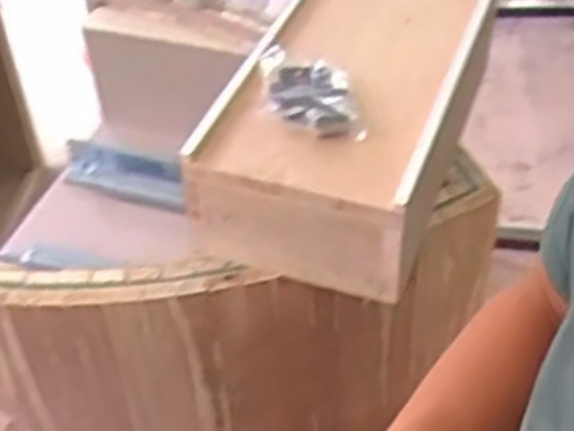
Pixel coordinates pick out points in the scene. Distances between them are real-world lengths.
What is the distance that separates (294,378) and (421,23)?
1.314 feet

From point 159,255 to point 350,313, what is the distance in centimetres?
36.8

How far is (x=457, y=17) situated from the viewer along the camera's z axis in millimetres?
916

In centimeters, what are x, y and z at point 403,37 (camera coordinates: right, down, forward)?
(11.9, -18.1, 90.9)

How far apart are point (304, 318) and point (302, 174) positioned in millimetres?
202

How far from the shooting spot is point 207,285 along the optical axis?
2.724 feet

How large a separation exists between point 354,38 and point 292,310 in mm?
279

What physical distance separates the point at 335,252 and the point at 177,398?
280mm

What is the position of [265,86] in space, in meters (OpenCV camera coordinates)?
(-0.019, -0.116, 0.811)

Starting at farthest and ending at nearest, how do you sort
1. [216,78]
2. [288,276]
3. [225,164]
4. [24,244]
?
1. [216,78]
2. [24,244]
3. [288,276]
4. [225,164]

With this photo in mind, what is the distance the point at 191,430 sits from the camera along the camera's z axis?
988 mm

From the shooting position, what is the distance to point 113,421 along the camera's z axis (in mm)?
975

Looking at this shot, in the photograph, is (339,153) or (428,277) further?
(428,277)

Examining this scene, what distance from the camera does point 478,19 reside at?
0.90 metres

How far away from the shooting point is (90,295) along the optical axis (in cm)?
83.9

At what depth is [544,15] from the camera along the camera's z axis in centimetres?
260.4

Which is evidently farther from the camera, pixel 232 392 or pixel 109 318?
pixel 232 392

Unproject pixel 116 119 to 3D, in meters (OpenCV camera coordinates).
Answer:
(-0.264, -0.149, 1.417)

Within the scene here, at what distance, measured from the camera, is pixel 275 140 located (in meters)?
0.78

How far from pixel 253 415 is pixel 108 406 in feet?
0.51

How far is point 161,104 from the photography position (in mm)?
1456

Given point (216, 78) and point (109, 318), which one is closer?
point (109, 318)

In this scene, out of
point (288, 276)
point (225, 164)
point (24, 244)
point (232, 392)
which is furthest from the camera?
point (24, 244)
